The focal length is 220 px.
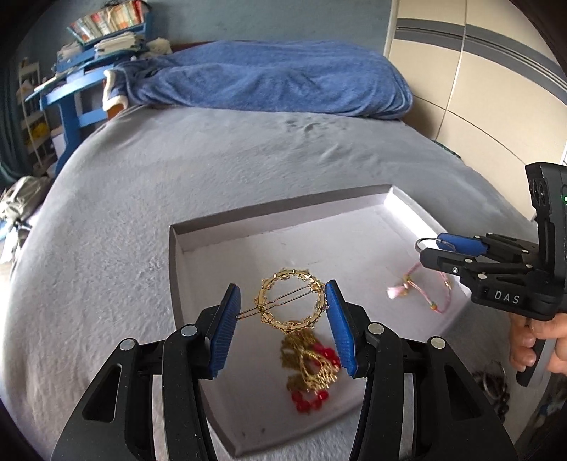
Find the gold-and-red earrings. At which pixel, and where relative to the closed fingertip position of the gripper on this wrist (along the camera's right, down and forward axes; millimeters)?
(310, 369), offset (20, 62, 5)

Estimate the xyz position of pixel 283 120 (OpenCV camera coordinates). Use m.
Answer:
(0.001, -0.339, 0.586)

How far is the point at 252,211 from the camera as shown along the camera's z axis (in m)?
0.21

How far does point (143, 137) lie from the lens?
0.42 meters

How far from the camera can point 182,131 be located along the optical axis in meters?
0.46

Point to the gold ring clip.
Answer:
(291, 301)

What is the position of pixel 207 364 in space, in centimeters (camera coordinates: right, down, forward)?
(-2.6, 4.4, 6.1)

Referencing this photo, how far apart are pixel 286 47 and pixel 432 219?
3.545ft

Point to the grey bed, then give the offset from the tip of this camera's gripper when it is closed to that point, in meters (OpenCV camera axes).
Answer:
(106,248), offset (-0.201, -0.019, 0.058)

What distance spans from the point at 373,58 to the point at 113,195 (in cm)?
117.1

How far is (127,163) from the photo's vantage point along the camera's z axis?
32.9 cm

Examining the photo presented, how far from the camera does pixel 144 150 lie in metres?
0.37

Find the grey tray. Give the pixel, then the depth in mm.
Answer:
(280, 216), 232 mm

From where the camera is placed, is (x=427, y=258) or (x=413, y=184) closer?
(x=427, y=258)

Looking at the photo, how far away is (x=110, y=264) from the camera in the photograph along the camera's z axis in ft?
0.58

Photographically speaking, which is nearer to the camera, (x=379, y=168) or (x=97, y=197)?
(x=97, y=197)

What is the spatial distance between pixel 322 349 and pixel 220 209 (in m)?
0.20

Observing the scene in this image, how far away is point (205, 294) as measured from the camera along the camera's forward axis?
0.17m

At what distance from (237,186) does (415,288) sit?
263 mm

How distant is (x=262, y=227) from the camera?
0.23 meters

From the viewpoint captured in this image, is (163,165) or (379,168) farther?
(379,168)
